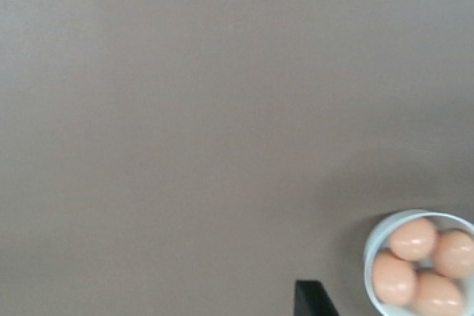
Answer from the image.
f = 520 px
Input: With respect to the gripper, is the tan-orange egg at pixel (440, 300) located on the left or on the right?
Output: right
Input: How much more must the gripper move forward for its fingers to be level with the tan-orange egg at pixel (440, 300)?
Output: roughly 28.9 centimeters
